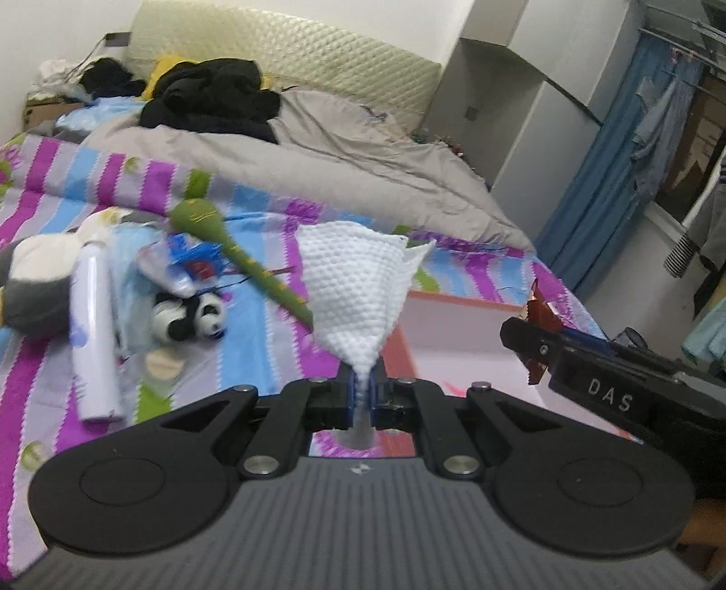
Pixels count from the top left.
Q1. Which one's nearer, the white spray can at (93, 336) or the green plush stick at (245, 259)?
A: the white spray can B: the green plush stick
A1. A

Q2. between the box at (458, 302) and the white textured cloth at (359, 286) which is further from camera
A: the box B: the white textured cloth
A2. A

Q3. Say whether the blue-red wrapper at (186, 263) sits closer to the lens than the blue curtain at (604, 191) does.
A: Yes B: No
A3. A

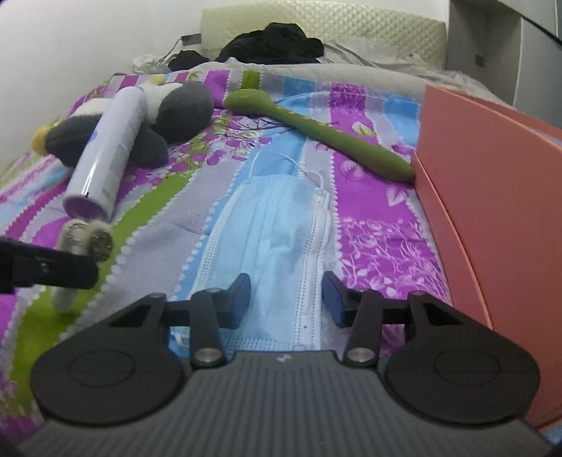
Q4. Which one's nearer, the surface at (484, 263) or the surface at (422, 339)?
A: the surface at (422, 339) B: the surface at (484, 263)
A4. A

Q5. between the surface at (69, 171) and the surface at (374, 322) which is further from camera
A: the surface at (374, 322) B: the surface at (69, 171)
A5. B

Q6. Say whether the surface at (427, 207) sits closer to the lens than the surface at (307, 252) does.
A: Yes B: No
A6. B

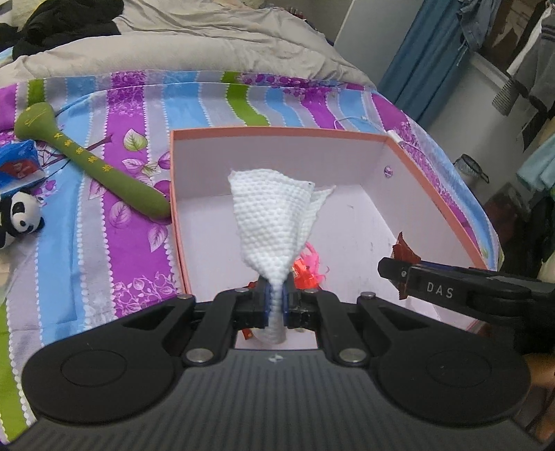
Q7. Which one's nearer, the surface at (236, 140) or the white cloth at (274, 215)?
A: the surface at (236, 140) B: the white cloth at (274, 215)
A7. B

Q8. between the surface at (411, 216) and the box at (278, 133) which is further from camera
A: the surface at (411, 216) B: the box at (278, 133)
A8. A

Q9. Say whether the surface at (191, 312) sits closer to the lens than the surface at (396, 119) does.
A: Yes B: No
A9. A

